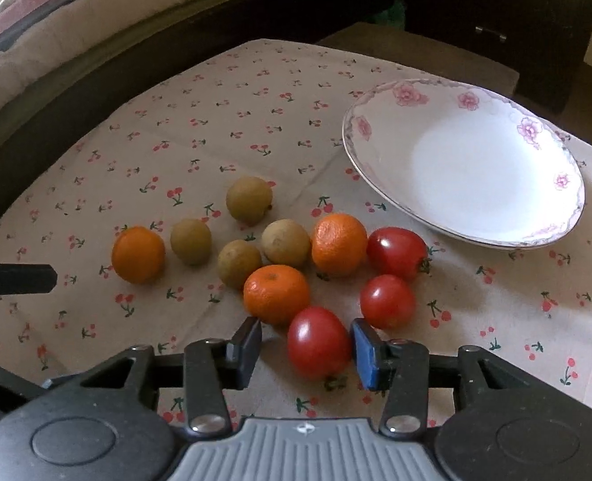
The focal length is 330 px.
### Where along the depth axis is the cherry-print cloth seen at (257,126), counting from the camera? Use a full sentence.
The distance between the lens and the cherry-print cloth seen at (257,126) is 28.3 centimetres.

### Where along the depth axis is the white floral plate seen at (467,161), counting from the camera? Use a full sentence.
The distance between the lens and the white floral plate seen at (467,161) is 23.1 centimetres.

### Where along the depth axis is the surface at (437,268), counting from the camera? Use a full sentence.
The distance between the lens and the surface at (437,268) is 18.6 centimetres.

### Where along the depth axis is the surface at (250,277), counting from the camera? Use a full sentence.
The distance between the lens and the surface at (250,277) is 17.0 centimetres.

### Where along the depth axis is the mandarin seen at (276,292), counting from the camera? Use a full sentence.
The distance between the lens and the mandarin seen at (276,292) is 16.1 centimetres.

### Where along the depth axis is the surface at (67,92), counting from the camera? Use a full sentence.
The distance between the lens and the surface at (67,92) is 28.2 centimetres.

